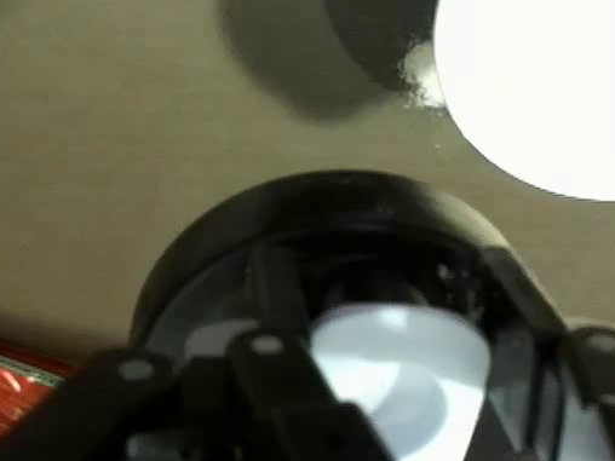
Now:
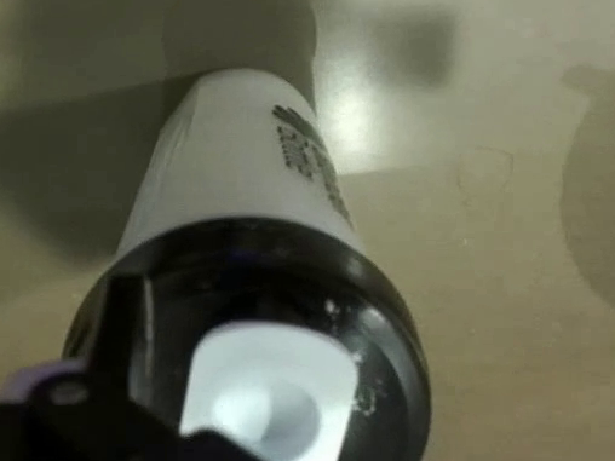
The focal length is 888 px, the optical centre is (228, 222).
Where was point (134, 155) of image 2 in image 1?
out of view
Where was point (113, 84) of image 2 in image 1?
out of view
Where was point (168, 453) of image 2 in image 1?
on the gripper
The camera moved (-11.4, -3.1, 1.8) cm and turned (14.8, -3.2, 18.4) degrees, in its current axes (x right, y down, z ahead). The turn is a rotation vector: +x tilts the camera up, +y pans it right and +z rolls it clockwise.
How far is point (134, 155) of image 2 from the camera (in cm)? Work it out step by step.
In image 1: out of view, so can't triangulate
Depth ≈ 40.9 cm
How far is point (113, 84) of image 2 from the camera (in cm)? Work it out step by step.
In image 1: out of view, so can't triangulate
Depth ≈ 39.5 cm
